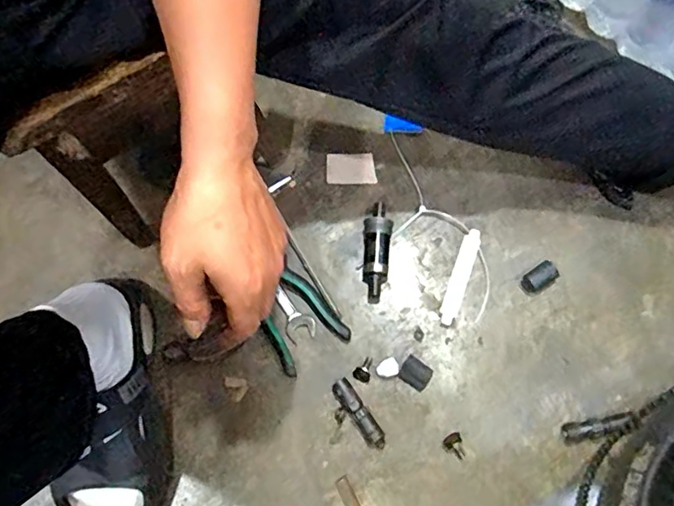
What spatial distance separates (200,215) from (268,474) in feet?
1.192

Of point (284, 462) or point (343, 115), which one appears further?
point (343, 115)

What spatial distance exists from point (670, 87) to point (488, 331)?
32.5 centimetres

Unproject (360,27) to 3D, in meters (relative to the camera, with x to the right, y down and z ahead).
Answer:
(0.020, -0.192, 0.453)

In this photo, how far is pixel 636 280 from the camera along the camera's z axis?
0.633m

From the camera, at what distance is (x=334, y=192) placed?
69.9cm

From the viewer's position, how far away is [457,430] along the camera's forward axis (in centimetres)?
59.3

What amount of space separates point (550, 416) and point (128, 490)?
1.488 ft

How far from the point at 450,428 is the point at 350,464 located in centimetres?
11.8

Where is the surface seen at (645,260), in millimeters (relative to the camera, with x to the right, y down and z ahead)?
(386, 10, 639)

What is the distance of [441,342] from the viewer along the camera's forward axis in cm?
62.1

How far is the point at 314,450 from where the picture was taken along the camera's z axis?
23.54 inches

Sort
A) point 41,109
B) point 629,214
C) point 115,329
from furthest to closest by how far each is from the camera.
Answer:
point 629,214
point 115,329
point 41,109

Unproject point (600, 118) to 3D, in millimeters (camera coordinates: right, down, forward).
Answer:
(270, -138, 528)

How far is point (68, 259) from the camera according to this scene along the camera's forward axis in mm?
700

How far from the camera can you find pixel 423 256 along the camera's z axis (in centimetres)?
65.8

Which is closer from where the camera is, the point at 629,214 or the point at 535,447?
the point at 535,447

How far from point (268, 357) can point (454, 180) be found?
0.323 meters

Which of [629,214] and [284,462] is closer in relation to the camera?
[284,462]

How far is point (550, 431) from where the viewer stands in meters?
0.581

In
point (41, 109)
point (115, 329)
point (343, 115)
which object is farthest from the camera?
point (343, 115)

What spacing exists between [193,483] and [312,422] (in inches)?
5.57

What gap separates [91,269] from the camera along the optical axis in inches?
27.47
